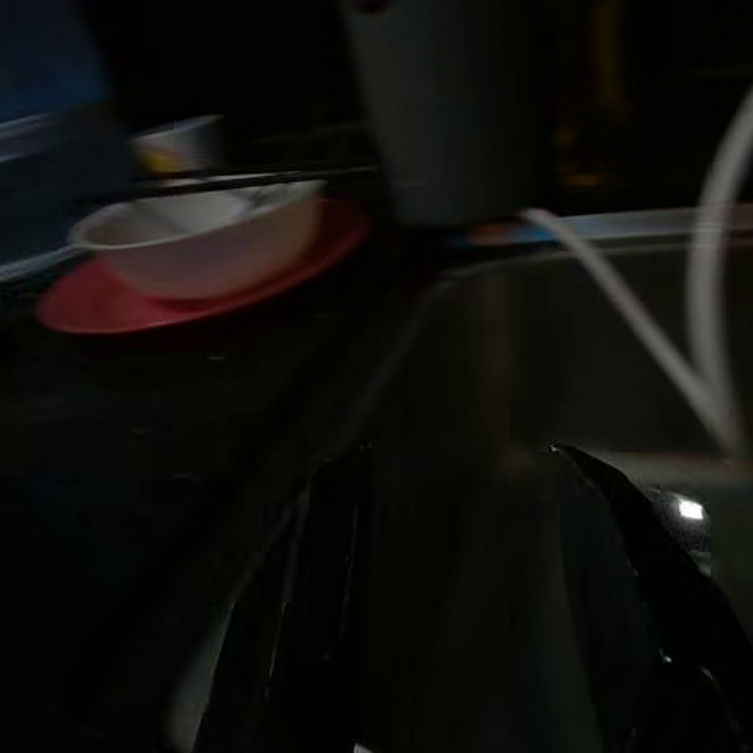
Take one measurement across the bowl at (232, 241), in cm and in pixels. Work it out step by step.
Actual size ≈ 12.3 cm
Edge pixels: (101, 256), (315, 233)
Apparent size = √((315 − 101)² + (256 − 233)²) = 215 px
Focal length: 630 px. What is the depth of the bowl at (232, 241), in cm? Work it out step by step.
Depth = focal length × actual size / apparent size = 630 × 12.3 / 215 = 36.0 cm
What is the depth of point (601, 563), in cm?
8.5
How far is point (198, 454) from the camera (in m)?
0.256
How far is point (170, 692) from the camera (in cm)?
18.5
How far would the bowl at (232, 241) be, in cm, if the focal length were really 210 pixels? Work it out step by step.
Depth = focal length × actual size / apparent size = 210 × 12.3 / 215 = 12.0 cm
